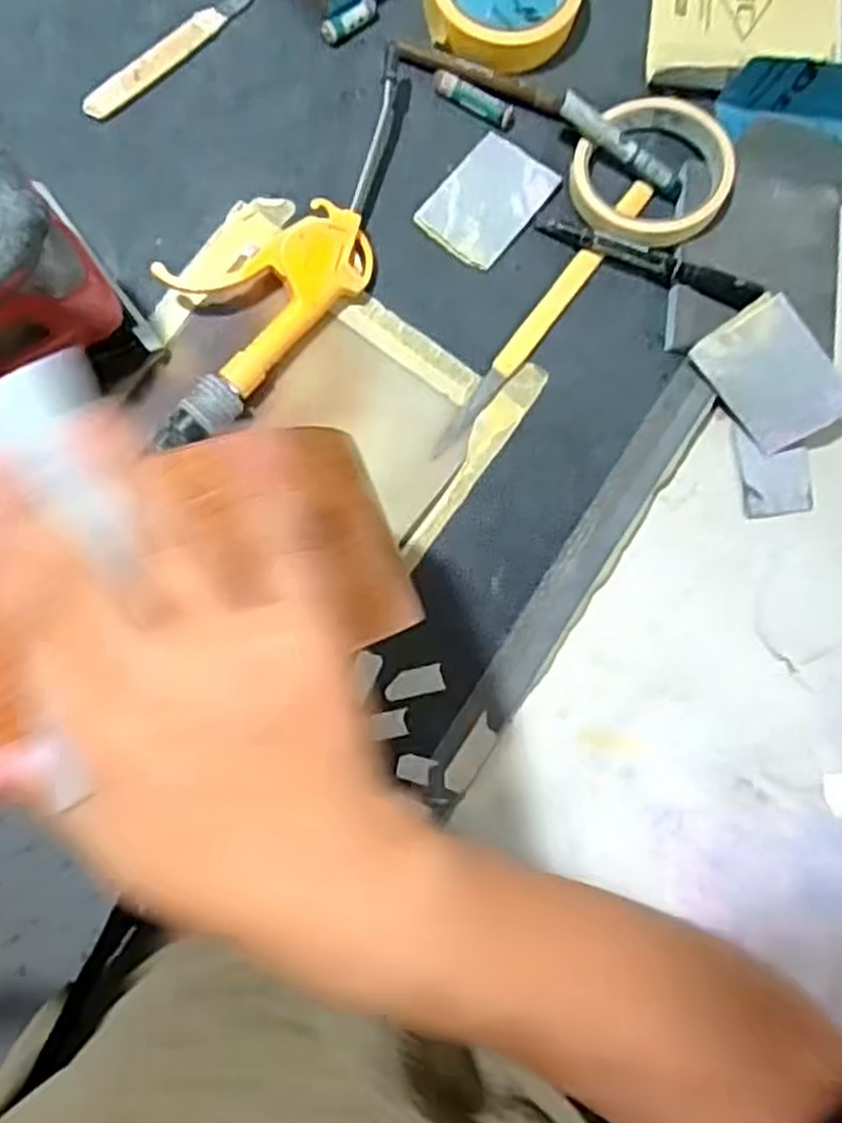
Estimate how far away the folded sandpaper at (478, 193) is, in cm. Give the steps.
Edges: (526, 152), (445, 250)
True span parallel to the image plane ≈ 7.8 cm
Apparent span = √((526 - 445)² + (250 - 152)²) = 127 px
Focal length ≈ 800 px
Depth = focal length × true span / apparent span = 800 × 7.8 / 127 = 49.1 cm
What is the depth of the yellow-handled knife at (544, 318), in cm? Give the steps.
Edges: (646, 184), (437, 455)
True span parallel to the image plane ≈ 21.0 cm
Apparent span = √((646 - 437)² + (455 - 184)²) = 342 px
Depth = focal length × true span / apparent span = 800 × 21.0 / 342 = 49.1 cm
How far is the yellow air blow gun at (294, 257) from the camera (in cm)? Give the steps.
Edges: (394, 47), (156, 446)
True span parallel to the image plane ≈ 27.6 cm
Apparent span = √((394 - 156)² + (446 - 47)²) = 465 px
Depth = focal length × true span / apparent span = 800 × 27.6 / 465 = 47.5 cm
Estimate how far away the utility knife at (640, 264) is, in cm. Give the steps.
Edges: (540, 221), (755, 301)
True span parallel to the image plane ≈ 13.7 cm
Apparent span = √((755 - 540)² + (301 - 221)²) = 229 px
Depth = focal length × true span / apparent span = 800 × 13.7 / 229 = 47.9 cm
